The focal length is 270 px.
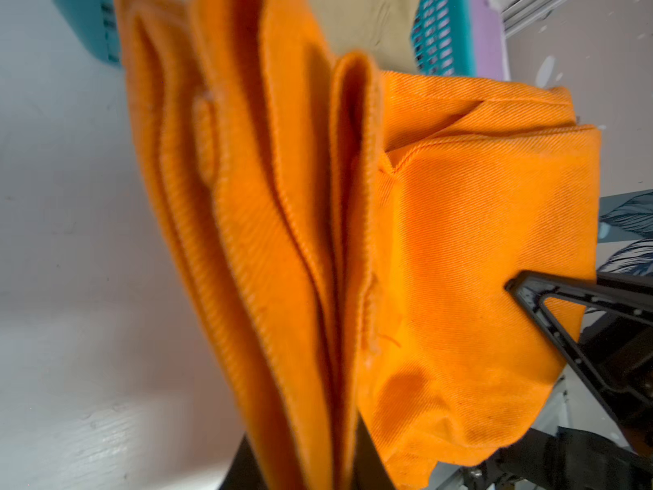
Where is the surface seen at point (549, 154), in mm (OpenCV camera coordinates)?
(117, -45, 153)

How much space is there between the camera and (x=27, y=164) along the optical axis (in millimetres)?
152

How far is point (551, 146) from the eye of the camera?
0.500 ft

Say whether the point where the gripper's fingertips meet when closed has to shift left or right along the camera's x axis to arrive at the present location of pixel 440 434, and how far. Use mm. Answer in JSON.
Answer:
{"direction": "right", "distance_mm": 79}

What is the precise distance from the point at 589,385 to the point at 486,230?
99 mm

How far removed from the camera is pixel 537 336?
175 mm

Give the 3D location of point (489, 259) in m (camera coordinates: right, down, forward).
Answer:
(0.093, 0.008, 0.164)

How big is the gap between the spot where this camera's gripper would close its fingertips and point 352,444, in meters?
0.037

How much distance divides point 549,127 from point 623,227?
610 millimetres

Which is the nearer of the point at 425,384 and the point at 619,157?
the point at 425,384

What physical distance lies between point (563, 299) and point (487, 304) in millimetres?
39

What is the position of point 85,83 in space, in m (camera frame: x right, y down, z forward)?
(-0.163, -0.102, 0.171)

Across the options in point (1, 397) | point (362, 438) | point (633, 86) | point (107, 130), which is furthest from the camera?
point (633, 86)

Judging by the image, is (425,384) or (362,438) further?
(425,384)

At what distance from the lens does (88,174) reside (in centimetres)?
16.9

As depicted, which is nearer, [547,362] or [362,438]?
[362,438]

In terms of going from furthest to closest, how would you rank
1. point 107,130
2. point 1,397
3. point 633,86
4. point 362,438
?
point 633,86, point 107,130, point 1,397, point 362,438

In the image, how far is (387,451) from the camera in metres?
0.165

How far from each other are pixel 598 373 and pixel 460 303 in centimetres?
7.8

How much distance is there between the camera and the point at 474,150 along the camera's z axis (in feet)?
0.483

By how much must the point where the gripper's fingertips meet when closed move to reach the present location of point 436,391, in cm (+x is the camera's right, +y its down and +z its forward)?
(7.5, 3.7, 8.4)

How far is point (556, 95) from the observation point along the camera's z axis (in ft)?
0.528

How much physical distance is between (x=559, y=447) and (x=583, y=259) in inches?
13.72

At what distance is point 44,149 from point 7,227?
0.159 ft

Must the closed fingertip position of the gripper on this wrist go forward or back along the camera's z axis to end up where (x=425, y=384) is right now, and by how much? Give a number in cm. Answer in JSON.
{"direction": "forward", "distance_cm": 8.3}

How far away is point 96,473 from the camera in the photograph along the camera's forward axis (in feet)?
0.525

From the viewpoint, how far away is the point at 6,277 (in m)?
0.143
